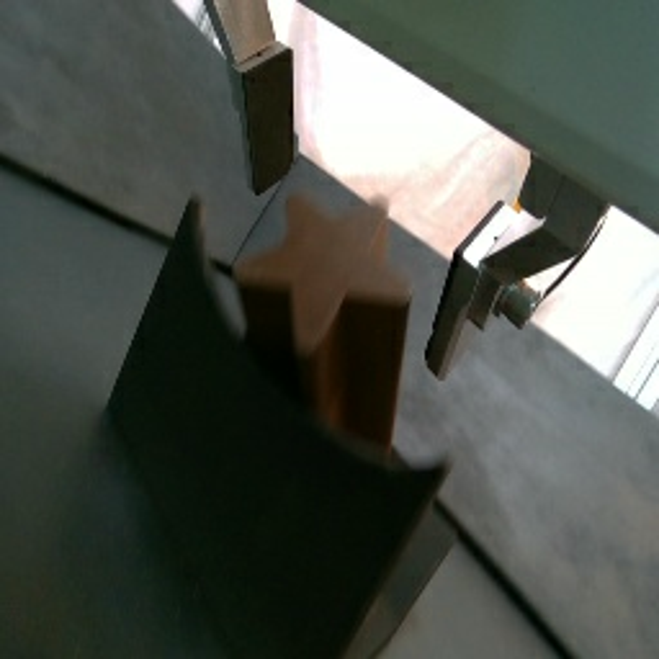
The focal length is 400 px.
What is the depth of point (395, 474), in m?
0.10
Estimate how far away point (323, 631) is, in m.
0.11
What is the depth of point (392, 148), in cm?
60.4
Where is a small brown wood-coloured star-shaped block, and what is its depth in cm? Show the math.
Location: (325, 310)
Endpoints: (245, 307), (405, 330)
Size in pixels = √((405 - 245)² + (330 - 307)²) = 162 px
Physical size ≈ 5.0 cm
Depth = focal length × physical size / size in pixels = 400 × 5.0 / 162 = 12.3 cm
